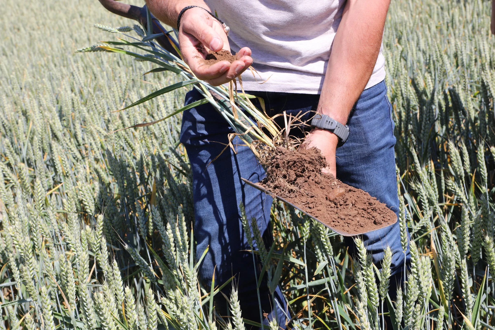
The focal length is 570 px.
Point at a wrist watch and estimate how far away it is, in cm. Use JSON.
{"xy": [331, 126], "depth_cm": 94.5}
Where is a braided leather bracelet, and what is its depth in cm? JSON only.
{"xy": [213, 15], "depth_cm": 95.4}
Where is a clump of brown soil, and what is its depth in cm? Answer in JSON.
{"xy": [323, 193], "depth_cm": 90.7}
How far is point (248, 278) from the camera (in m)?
1.04
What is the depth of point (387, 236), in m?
1.03
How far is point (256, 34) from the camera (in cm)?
99.4
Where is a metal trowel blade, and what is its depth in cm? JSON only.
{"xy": [305, 212], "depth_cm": 85.2}
